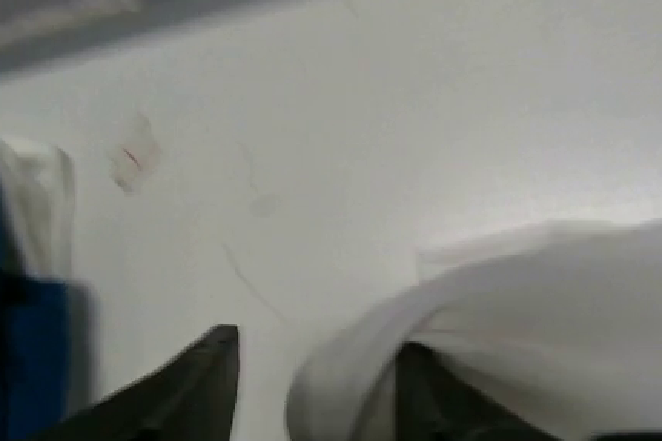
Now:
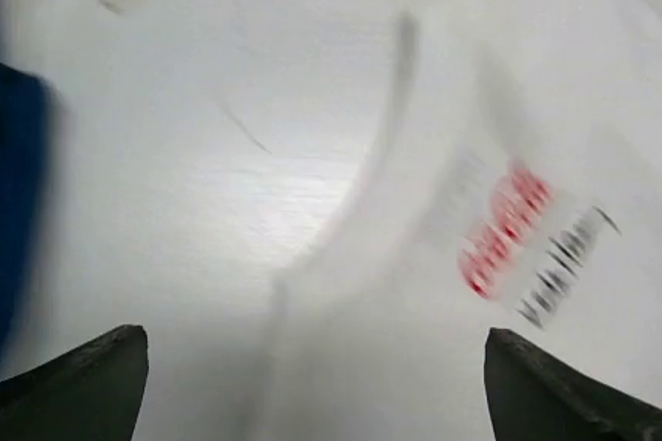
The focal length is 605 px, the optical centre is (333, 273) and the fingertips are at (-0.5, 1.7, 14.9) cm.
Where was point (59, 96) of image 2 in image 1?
[82, 292]
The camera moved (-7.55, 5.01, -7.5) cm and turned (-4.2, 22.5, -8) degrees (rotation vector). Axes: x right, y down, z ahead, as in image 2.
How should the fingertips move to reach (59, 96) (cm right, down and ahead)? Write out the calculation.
Same point in image 1: (82, 292)
Lens distortion: small
Without the rotation = (82, 292) rotated by (4.2, -22.5, 8) degrees = (-270, 180)
Parallax in x = -270 − 59 = -329 px
Pixels from centre = -270 − 333 = -603 px
Depth = (focal length × move right − pixels from centre × move ahead) ÷ parallax = (605 × (-7.55) − (-603) × (-7.5)) ÷ (-329) = (-4567.75 − 4522.5) ÷ (-329) = -9090.25 ÷ (-329) = 27.6 cm
Right of the camera ≈ -12.7 cm
Down from the camera ≈ -8.2 cm
Offset = (right, down, depth) − fingertips = (-12.7, -8.2, 27.6) − (-0.5, 1.7, 14.9) = (-12.2, -9.9, 12.7) cm
Would closing now pinch that exact spot? no
